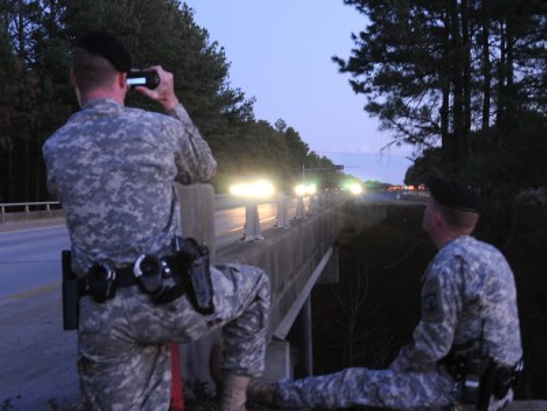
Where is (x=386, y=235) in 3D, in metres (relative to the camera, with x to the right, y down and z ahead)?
(5.89, 1.56, 42.04)

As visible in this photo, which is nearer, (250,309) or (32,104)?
(250,309)

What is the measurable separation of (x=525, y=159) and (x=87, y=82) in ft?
28.1

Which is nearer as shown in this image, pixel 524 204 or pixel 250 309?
pixel 250 309

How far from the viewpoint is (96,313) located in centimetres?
323

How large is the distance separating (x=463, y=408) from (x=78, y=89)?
7.70ft

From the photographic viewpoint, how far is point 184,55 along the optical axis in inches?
1917

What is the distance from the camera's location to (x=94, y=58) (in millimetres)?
3407

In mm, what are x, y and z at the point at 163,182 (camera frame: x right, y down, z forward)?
(-458, -97, 3385)

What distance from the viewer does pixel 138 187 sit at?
10.8ft

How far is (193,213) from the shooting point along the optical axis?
4.61 metres

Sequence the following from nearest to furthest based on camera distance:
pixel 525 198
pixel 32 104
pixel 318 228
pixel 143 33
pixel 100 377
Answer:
pixel 100 377, pixel 525 198, pixel 318 228, pixel 32 104, pixel 143 33

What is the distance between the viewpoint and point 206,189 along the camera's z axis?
15.8ft

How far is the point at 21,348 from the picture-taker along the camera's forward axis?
268 inches

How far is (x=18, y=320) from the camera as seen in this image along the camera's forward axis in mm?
8382

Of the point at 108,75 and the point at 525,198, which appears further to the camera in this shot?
the point at 525,198

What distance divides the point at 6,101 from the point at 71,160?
35.4 meters

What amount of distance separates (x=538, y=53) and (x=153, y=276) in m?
14.1

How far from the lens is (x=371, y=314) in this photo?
23.7 meters

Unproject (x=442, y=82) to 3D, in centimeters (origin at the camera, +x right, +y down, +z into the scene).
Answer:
(544, -395, 2578)

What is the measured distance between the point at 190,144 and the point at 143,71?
373mm

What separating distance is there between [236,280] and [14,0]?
43.5m

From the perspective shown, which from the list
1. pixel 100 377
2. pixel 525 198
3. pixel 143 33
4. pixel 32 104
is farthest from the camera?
pixel 143 33
